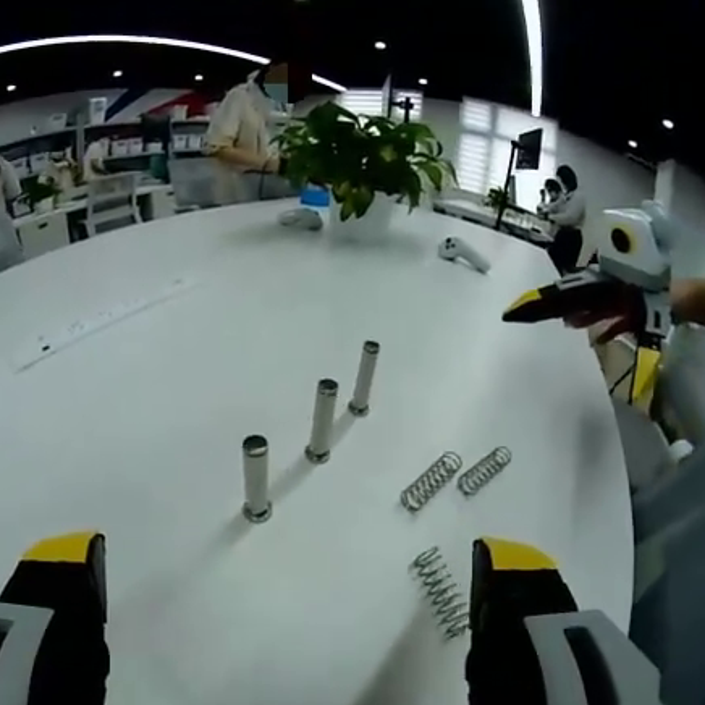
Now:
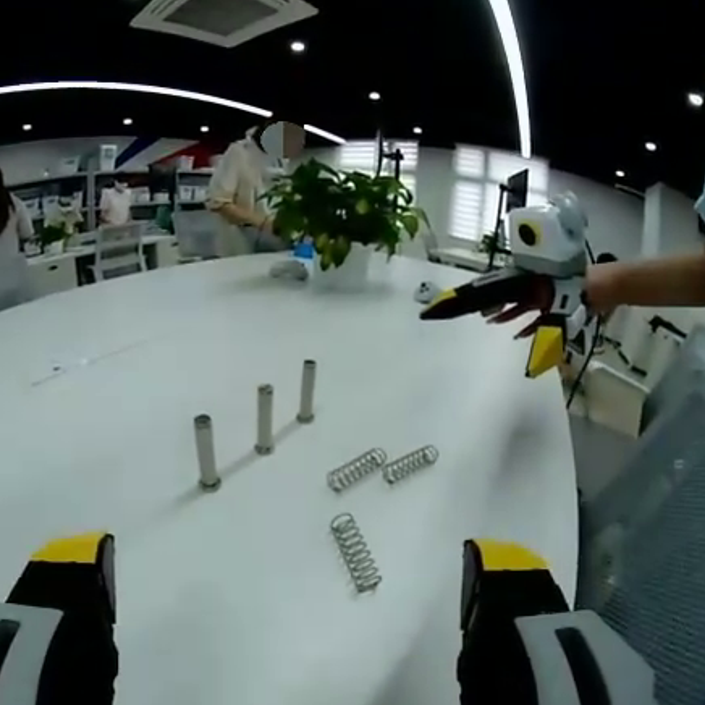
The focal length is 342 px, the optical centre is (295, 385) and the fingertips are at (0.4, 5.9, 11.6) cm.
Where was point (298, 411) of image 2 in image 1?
[350, 400]
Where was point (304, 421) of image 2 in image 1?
[358, 412]
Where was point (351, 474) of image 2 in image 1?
[424, 488]
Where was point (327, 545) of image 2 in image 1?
[409, 582]
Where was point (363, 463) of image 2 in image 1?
[435, 472]
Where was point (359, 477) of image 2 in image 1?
[434, 491]
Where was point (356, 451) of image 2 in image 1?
[427, 459]
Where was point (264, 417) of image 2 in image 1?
[322, 421]
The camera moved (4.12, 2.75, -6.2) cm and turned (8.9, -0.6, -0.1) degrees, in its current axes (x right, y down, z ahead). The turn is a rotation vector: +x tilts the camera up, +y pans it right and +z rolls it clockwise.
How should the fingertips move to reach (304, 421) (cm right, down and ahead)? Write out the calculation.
Match in image 1: (358, 412)
Lens distortion: small
With the camera's turn undone = (358, 412) rotated by (-8.9, 0.6, 0.1) degrees = (363, 467)
Disparity in x = 363 - 304 = 59 px
Pixels from centre = 363 - 295 = 68 px
Depth = (focal length × move right - pixels from centre × move ahead) / disparity = (342 × 4.12 - 68 × (-6.2)) / 59 = (1409.04 - (-421.6)) / 59 = 1830.64 / 59 = 31.0 cm
Right of the camera = (x - centre x) × depth / focal length = (304 - 295) × 31.0 / 342 = 0.8 cm
Down from the camera = (y - centre y) × depth / focal length = (421 - 385) × 31.0 / 342 = 3.3 cm
From the fingertips = (right, down, depth) - fingertips = (0.8, 3.3, 31.0) - (0.4, 5.9, 11.6) = (0.4, -2.6, 19.4) cm
Between the fingers? no
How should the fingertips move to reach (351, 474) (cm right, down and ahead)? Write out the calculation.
Match in image 1: (424, 488)
Lens distortion: too large to triangulate
Depth by eye ≈ 24.3 cm
Right of the camera ≈ 4.2 cm
Down from the camera ≈ 6.6 cm
From the fingertips = (right, down, depth) - fingertips = (4.2, 6.6, 24.3) - (0.4, 5.9, 11.6) = (3.8, 0.7, 12.7) cm
Between the fingers? no
